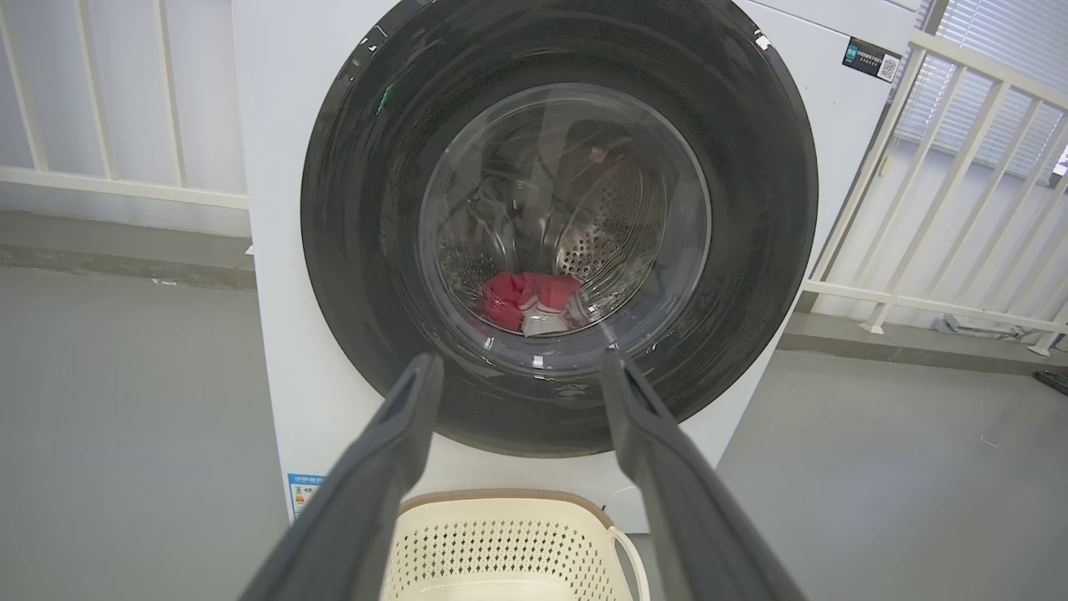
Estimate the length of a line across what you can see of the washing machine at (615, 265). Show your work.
Physical span ≈ 53.4 cm
Endpoints: (256, 265), (811, 265)
Span in pixels = 811 - 256 = 555 px
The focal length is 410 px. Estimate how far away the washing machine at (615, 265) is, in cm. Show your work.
Distance from the camera = focal length * physical span / span in pixels = 410 * 53.4 / 555 = 39.4 cm
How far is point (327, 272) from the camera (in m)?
0.354
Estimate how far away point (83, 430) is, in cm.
60.7
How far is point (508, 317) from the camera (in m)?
0.541
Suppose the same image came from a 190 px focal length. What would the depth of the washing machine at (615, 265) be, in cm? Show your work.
Distance from the camera = focal length * physical span / span in pixels = 190 * 53.4 / 555 = 18.3 cm
